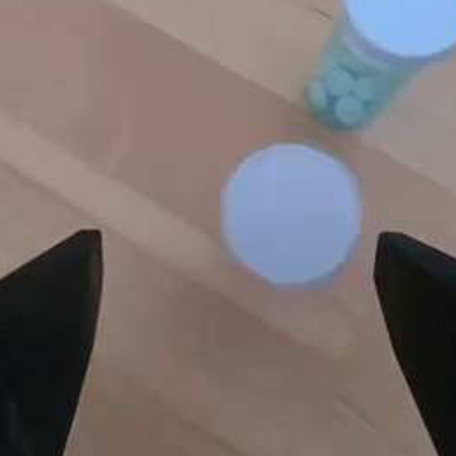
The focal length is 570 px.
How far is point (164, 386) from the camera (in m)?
0.160
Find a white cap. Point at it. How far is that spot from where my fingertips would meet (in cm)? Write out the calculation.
Where the fingertips would meet: pixel (247, 252), depth ≈ 10.9 cm
White cap: pixel (291, 191), depth ≈ 10.8 cm
Ahead = object depth − fingertip depth = 10.8 − 10.9 = -0.1 cm
Right of the fingertips ≈ 0.8 cm
Down from the fingertips ≈ -1.2 cm
Straight-line distance = √(ahead² + right² + down²) = √((-0.1)² + 0.8² + (-1.2)²) = 1.4 cm
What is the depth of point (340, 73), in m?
0.145
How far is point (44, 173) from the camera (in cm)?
17.5
